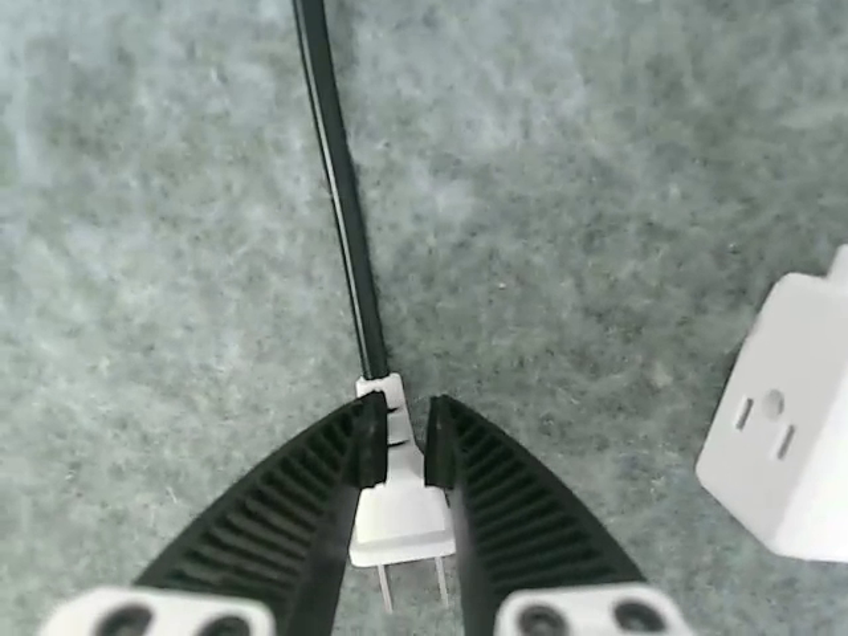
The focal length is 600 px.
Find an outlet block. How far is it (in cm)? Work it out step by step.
Location: (781, 424)
Edge pixels: (771, 290), (771, 550)
Size in the image = 550 - 290 = 260 px
Physical size: about 5.0 cm
Distance = focal length * physical size / size in the image = 600 * 5.0 / 260 = 11.5 cm
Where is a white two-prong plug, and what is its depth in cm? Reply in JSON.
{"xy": [395, 518], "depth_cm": 12.7}
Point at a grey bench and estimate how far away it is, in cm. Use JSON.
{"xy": [596, 200], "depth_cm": 11.9}
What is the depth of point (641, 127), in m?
0.115
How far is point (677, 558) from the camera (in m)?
0.143
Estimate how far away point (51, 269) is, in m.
0.119
